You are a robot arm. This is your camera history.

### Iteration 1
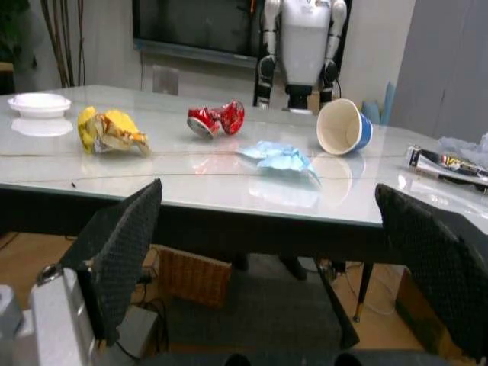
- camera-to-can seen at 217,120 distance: 44.4 cm.
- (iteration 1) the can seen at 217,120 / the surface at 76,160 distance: 22.5 cm.

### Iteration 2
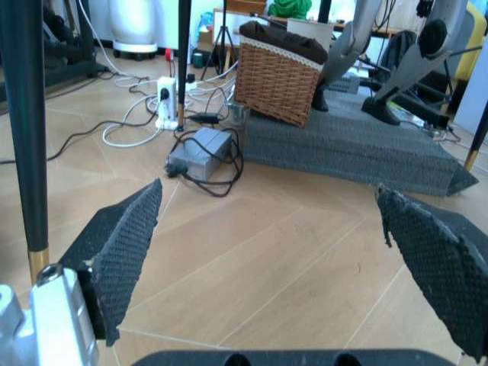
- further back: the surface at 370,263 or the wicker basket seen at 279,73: The wicker basket seen at 279,73.
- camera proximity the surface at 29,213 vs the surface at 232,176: The surface at 29,213.
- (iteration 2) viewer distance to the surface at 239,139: 106.3 cm.
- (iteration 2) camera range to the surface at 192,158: 80.9 cm.

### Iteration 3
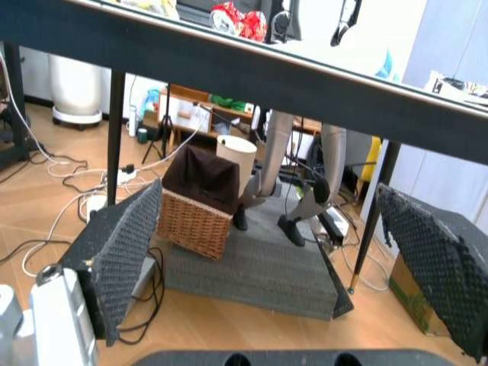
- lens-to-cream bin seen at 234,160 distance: 139.1 cm.
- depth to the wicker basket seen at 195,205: 99.4 cm.
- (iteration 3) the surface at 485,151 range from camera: 29.3 cm.
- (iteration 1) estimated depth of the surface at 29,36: 224.1 cm.

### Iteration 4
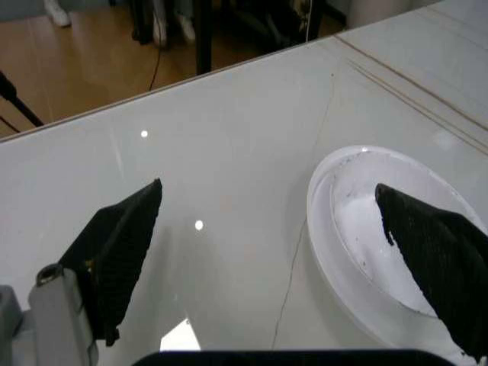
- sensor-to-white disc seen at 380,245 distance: 11.9 cm.
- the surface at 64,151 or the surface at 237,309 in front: The surface at 237,309.
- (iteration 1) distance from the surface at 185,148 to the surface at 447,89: 161.2 cm.
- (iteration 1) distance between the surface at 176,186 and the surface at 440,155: 45.2 cm.
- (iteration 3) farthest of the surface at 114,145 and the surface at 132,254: The surface at 114,145.
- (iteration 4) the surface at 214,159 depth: 14.7 cm.
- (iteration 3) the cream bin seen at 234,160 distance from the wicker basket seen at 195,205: 45.4 cm.
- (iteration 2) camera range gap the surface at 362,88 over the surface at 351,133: 72.7 cm.
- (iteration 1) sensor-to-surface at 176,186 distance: 27.5 cm.
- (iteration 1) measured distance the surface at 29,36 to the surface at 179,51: 140.0 cm.
